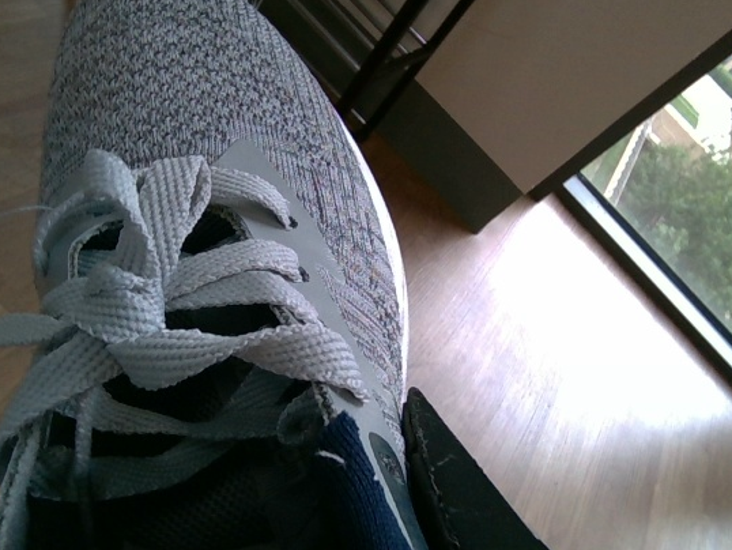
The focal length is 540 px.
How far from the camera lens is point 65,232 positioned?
88mm

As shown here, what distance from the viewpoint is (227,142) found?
12.1cm

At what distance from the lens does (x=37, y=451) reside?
3.10 inches

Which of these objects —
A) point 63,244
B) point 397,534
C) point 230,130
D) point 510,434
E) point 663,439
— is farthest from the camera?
point 663,439

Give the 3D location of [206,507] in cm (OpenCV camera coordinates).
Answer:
(-2.9, 4.2, 9.6)

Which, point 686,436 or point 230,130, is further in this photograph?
point 686,436

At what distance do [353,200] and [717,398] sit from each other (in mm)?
1353

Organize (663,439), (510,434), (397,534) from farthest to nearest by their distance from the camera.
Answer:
(663,439)
(510,434)
(397,534)

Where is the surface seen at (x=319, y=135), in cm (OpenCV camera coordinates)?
(-1.2, -3.5, 13.8)

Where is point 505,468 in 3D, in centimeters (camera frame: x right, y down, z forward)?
(19.6, 27.3, 76.0)

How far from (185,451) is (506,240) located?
1.036 meters

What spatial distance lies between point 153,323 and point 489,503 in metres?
0.052

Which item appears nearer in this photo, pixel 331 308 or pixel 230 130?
pixel 331 308

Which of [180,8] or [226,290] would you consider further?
[180,8]

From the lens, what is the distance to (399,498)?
0.232 feet

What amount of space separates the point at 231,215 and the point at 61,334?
3.5 cm

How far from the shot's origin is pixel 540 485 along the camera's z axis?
78.5 centimetres

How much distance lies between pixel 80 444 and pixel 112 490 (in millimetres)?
10

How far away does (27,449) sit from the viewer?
0.077m

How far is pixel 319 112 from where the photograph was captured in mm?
145

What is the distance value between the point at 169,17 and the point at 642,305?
4.217 feet

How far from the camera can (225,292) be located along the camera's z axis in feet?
0.273

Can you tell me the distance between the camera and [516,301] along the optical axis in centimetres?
99.1
